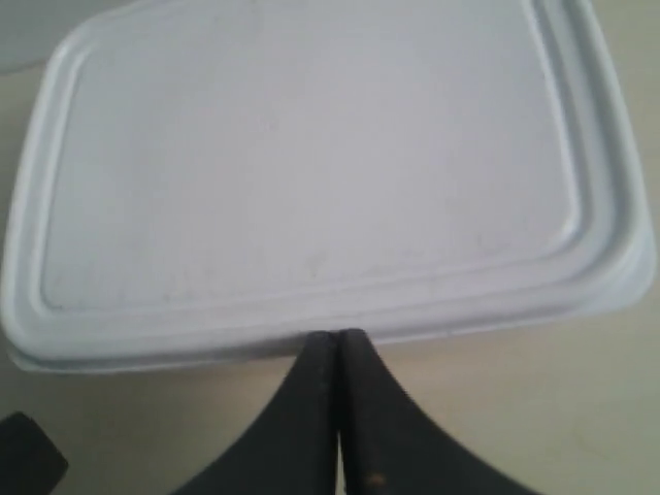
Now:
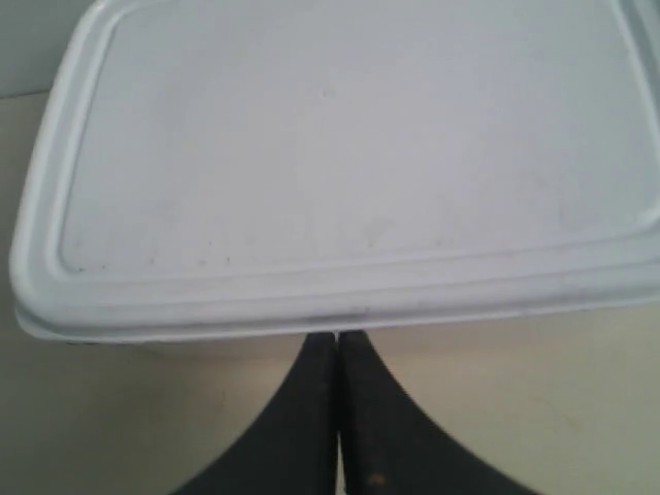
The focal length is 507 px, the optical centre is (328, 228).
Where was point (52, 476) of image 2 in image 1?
[73, 386]
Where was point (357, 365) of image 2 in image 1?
on the gripper
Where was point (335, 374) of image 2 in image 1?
on the gripper
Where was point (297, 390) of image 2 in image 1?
on the gripper
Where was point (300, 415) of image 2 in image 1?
on the gripper
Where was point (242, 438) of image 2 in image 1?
on the gripper
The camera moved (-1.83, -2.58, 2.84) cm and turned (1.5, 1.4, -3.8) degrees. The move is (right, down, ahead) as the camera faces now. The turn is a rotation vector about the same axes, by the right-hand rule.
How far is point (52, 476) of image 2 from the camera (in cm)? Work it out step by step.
In image 1: (73, 386)
Lens distortion: small
With the camera's turn undone = (73, 386) rotated by (-1.5, -1.4, 3.8) degrees = (44, 385)
Shift in y = 385 - 476 = -91 px
Pixels from centre = 385 - 228 = 157 px
Depth = (focal length × move down - pixels from centre × move ahead) / shift = (507 × (-2.58) - 157 × 2.84) / (-91) = (-1308.06 - 445.88) / (-91) = -1753.94 / (-91) = 19.3 cm
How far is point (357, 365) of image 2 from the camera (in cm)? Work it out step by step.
In image 1: it moves with the camera, so can't triangulate
Estimated depth ≈ 9.7 cm
